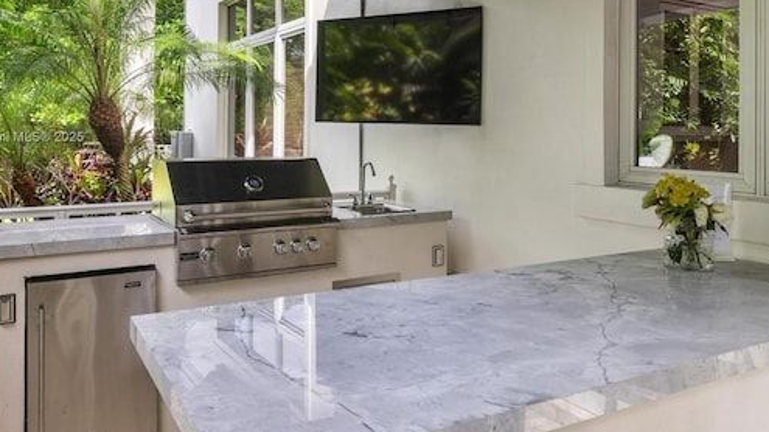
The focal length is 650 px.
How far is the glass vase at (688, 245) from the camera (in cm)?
192.2
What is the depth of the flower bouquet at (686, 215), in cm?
192.6
